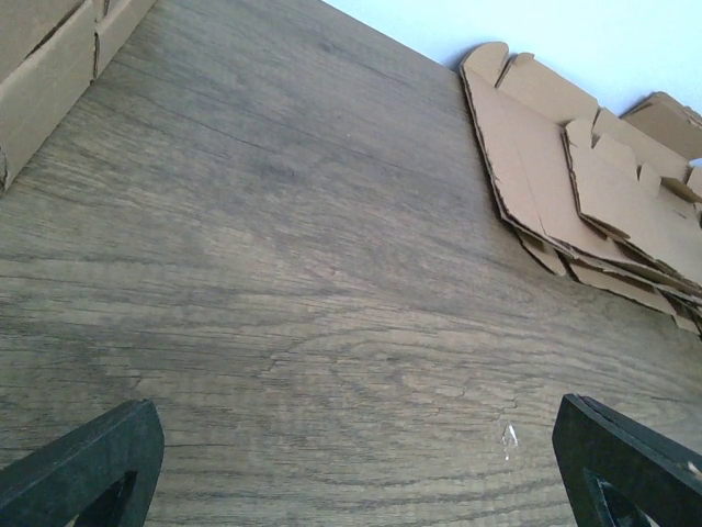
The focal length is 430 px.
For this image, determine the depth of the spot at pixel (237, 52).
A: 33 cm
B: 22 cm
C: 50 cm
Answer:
A
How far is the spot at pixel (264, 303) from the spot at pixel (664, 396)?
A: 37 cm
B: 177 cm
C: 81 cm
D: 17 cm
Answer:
A
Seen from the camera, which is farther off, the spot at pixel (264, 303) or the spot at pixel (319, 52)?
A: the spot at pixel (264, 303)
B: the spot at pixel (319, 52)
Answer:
B
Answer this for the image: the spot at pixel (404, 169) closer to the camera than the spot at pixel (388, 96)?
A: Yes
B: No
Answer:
A
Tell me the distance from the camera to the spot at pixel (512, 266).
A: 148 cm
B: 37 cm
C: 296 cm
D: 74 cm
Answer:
B
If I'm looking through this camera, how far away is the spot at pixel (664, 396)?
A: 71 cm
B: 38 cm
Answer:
B
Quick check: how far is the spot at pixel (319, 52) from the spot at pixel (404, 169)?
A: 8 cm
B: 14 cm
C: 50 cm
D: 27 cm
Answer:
B
